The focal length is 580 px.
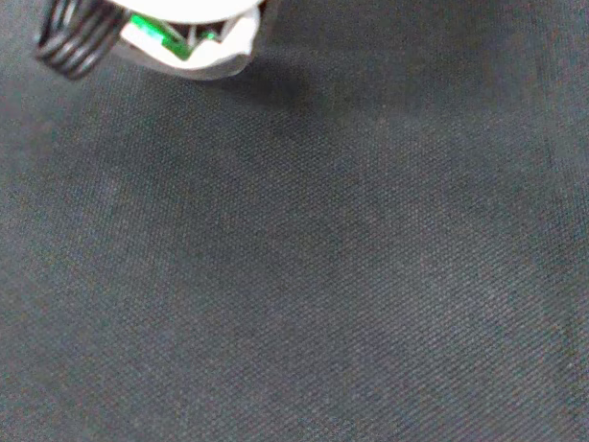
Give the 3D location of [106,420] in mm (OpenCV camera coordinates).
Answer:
(-31, 33, 98)

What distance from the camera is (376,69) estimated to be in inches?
5.09

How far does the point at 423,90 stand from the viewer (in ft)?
0.42

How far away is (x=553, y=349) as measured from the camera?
103 millimetres

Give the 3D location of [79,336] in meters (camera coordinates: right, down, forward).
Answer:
(-0.038, 0.020, 0.104)

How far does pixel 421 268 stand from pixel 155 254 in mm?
50

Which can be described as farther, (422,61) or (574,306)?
(422,61)

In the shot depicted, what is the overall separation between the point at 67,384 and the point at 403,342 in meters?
0.06

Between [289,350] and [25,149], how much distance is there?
0.07 meters

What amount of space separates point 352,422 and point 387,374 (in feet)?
0.03

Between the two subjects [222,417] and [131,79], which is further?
[131,79]

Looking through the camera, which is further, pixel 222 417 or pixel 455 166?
pixel 455 166

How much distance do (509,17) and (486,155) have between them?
0.04m

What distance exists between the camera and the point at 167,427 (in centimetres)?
9.7

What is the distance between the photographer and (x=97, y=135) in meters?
0.12

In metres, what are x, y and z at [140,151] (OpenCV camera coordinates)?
(-0.031, -0.014, 0.120)

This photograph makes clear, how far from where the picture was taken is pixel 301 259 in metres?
0.11

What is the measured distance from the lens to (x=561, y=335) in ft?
0.34

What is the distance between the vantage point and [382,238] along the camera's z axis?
0.11 meters

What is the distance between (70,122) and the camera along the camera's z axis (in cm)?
12.2

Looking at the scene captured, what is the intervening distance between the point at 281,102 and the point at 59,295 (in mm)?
58
